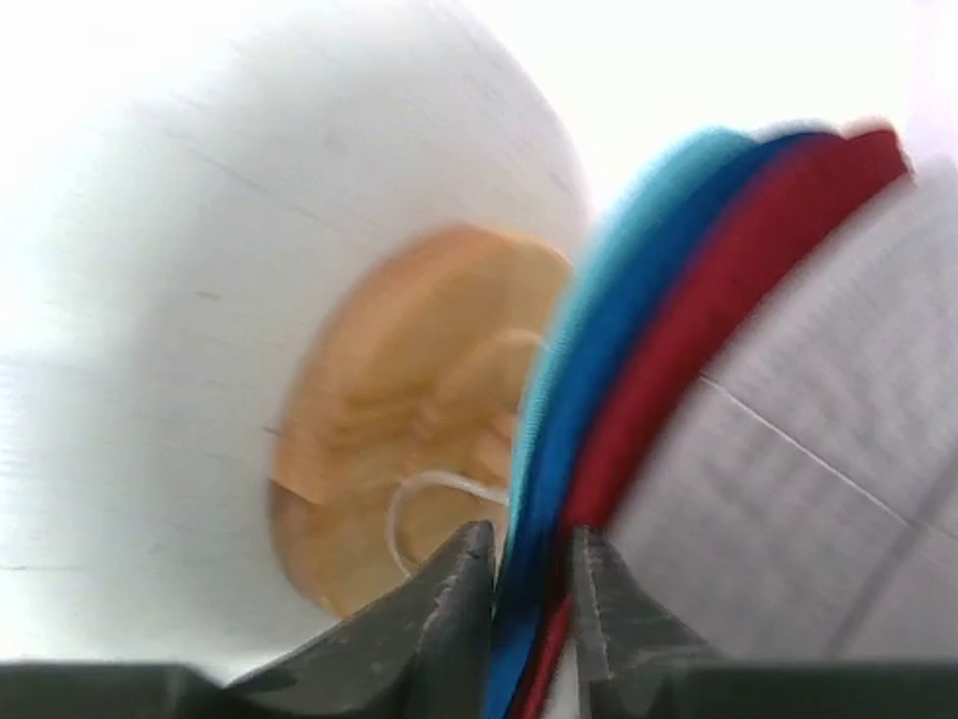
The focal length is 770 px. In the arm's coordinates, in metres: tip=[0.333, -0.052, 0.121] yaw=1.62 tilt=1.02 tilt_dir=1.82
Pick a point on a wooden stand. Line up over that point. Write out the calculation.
Wooden stand: at (388, 451)
Spot straight below the gripper: (183, 375)
Gap right in the picture ≈ 0.044 m
Gap up in the picture ≈ -0.047 m
Picture right, in the arm's axes = (cos(yaw), sin(yaw)) = (cos(1.62), sin(1.62)) = (-0.049, 0.999)
Picture up, in the arm's axes = (-sin(yaw), cos(yaw)) = (-0.999, -0.049)
Move = gap right × picture right + gap up × picture up = 0.044 × (-0.049, 0.999) + (-0.047) × (-0.999, -0.049) = (0.045, 0.046) m
Target = tip + move = (0.333, -0.052) + (0.045, 0.046) = (0.378, -0.006) m
Length of the move = √(0.045² + 0.046²) = 0.064 m
Lined up before the move (within 0.02 m)? 0.064 ≥ 0.02, so no
